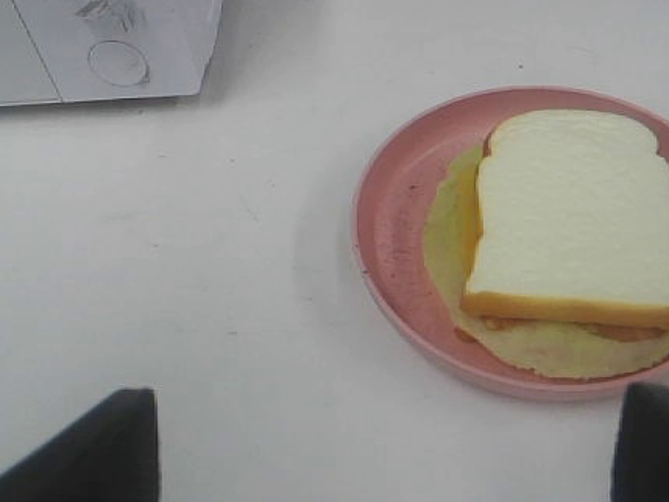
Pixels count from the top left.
For the log: distance between the sandwich at pixel (x=580, y=217) and pixel (x=153, y=200)?
Answer:
25.8 cm
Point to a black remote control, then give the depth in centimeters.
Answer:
Not found
Locate the pink plate and estimate the distance from the camera (centimeters).
Answer:
(x=387, y=231), 43.9 cm
